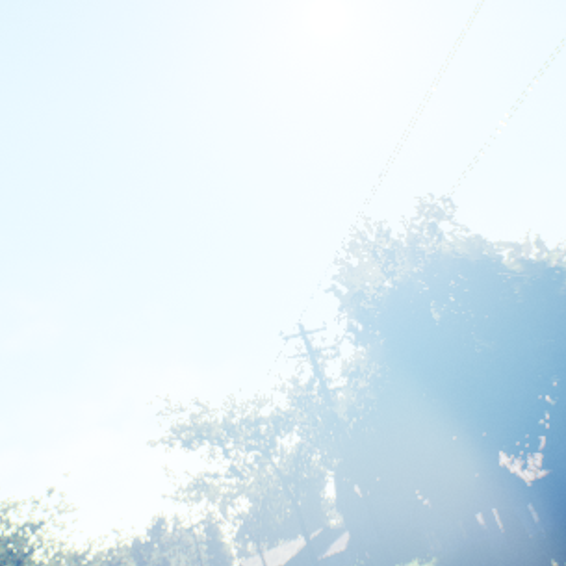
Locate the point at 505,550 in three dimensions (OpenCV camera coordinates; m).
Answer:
(7.58, 9.07, 19.42)

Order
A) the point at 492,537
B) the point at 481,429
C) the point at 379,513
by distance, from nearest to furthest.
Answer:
the point at 481,429 → the point at 492,537 → the point at 379,513

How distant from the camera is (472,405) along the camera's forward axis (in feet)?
64.0

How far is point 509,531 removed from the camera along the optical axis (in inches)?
895

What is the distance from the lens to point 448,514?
3779cm

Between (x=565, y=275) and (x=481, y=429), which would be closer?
(x=565, y=275)

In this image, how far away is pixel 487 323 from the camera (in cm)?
2255

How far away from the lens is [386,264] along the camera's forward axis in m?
20.8

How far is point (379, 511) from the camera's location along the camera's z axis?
48730 millimetres

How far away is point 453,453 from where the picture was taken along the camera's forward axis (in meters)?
19.7

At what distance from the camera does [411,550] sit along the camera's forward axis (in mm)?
43430

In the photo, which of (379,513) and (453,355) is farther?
(379,513)

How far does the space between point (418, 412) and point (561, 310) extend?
663 cm

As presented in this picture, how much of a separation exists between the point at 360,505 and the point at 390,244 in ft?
125

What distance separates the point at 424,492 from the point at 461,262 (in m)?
9.25

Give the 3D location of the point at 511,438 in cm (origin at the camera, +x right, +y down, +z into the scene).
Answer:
(835, 571, 2088)

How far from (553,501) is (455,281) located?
15911 mm

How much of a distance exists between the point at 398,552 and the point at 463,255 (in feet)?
98.6

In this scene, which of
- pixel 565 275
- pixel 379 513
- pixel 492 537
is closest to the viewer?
pixel 565 275

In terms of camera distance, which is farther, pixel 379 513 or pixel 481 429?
pixel 379 513

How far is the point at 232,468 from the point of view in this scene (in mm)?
46248

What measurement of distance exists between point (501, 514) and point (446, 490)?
3.42 m

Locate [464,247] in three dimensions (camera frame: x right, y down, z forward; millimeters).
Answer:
(7388, -1353, 23333)
